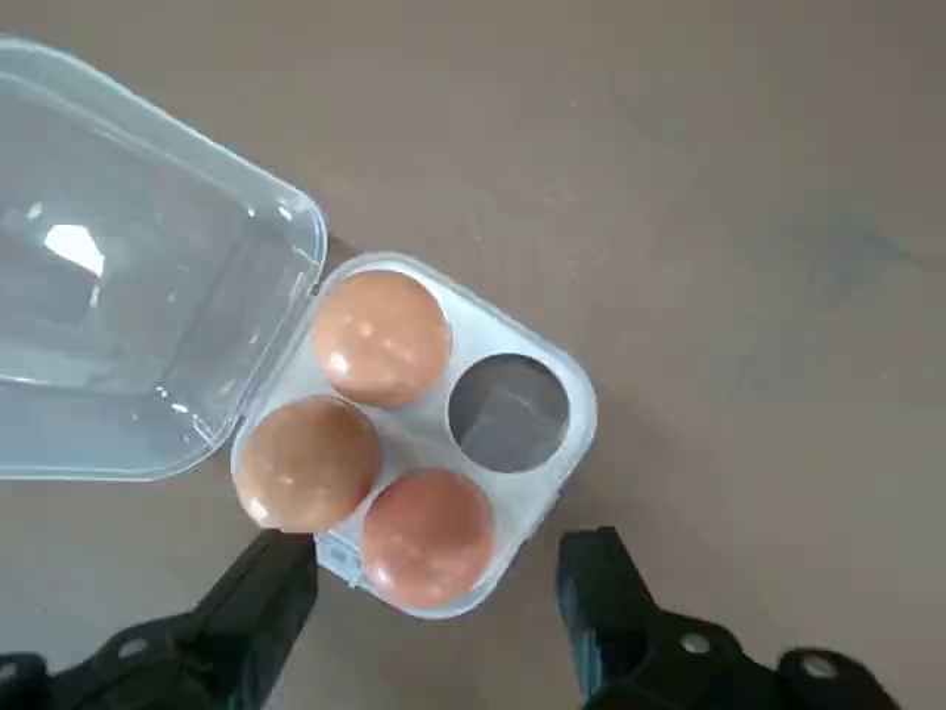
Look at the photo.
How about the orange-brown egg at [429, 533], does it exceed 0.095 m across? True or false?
false

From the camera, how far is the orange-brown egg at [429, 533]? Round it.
approximately 18 cm

